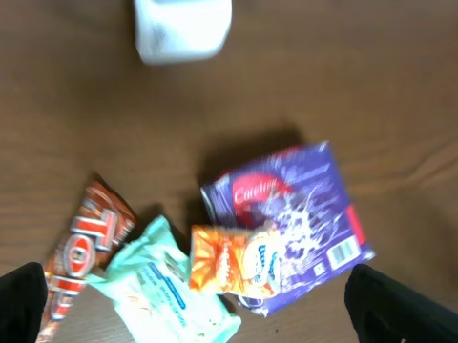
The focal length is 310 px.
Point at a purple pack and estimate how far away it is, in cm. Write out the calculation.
Position in the image: (283, 190)
Endpoints: (257, 160), (311, 289)
Size in pixels = sqrt((311 - 257)^2 + (289 - 160)^2) = 140 px
Actual size: about 11.9 cm
Distance = focal length * actual size / size in pixels = 310 * 11.9 / 140 = 26.4 cm
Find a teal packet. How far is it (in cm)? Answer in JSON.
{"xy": [169, 313], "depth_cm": 25.1}
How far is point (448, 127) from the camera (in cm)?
40.8
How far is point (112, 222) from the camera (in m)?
0.264
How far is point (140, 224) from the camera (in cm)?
28.8
